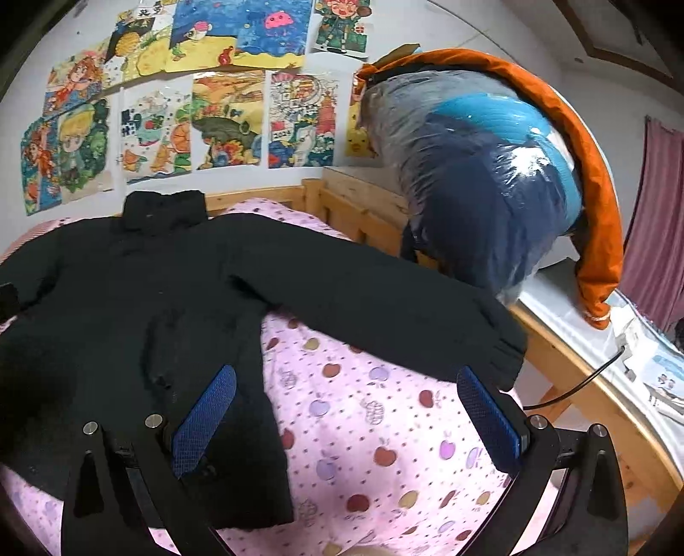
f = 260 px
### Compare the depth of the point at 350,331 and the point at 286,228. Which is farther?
the point at 286,228

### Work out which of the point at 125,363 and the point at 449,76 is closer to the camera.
Looks like the point at 125,363.

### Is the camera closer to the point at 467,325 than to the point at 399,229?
Yes.

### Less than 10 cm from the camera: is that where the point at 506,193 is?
No.

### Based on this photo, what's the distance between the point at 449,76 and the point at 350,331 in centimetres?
Estimated: 45.3 cm.

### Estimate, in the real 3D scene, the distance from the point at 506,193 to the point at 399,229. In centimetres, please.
Best guess: 32.5 cm.

